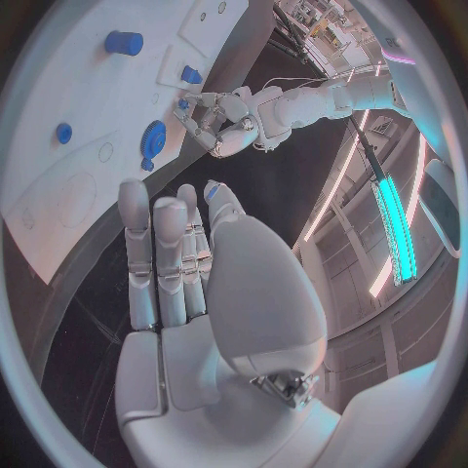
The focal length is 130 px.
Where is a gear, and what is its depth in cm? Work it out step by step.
Location: (152, 141)
Endpoints: (153, 122), (153, 158)
Size in pixels = 158 - 122 = 36 px
Physical size: about 5.6 cm
Distance from the camera = focal length * physical size / size in pixels = 130 * 5.6 / 36 = 20.2 cm
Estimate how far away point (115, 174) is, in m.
0.156
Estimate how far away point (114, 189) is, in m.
0.171
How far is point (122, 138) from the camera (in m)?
0.134
